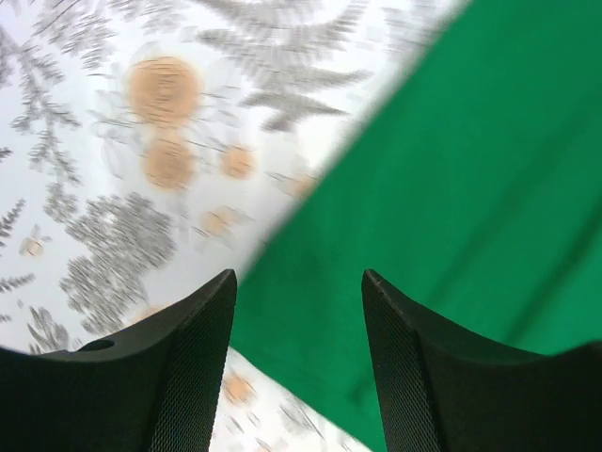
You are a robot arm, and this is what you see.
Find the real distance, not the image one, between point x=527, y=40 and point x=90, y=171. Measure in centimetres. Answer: Looks like 27.1 cm.
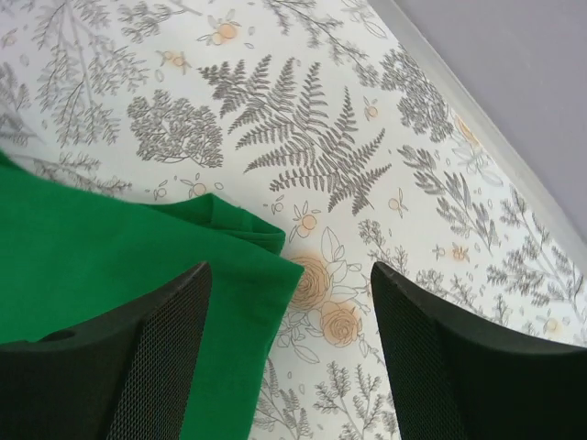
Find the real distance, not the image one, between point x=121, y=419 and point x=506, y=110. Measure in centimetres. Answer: Looks like 31.5 cm.
